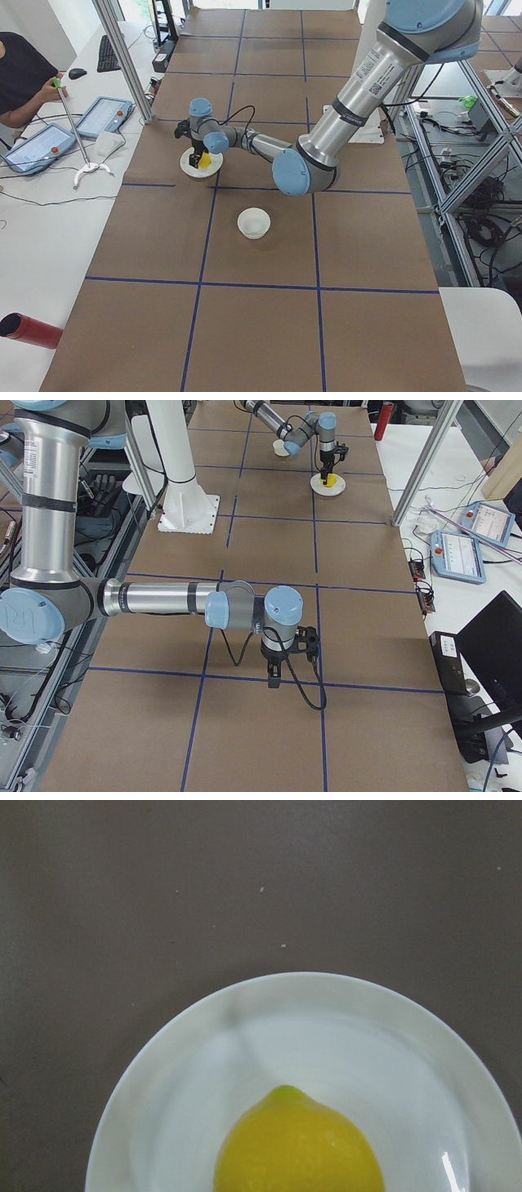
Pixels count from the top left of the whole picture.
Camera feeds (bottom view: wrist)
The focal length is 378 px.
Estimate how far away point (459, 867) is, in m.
0.208
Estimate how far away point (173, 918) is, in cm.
20.2
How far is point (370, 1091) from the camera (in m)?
0.181
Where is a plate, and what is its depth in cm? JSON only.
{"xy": [163, 1069], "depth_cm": 17.5}
